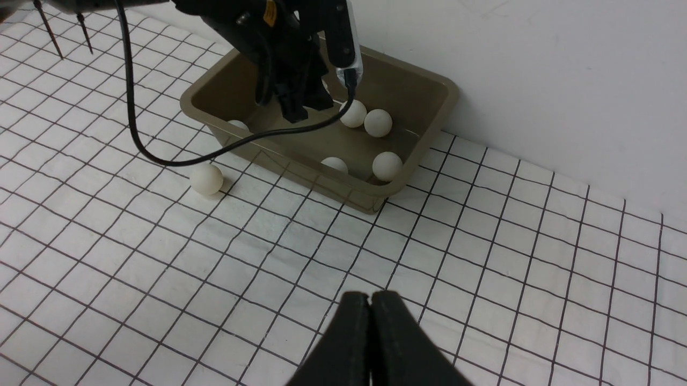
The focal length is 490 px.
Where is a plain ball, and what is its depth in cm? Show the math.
Pixel: (387, 164)
Endpoints: (376, 177), (396, 155)
Span in pixels = sqrt((396 - 376)^2 + (177 - 155)^2) = 30 px
Actual span: about 4.0 cm
Distance = focal length * actual span / span in pixels = 490 * 4.0 / 30 = 65.3 cm
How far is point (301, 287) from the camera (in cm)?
56.2
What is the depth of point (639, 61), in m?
0.526
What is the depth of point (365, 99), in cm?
73.1
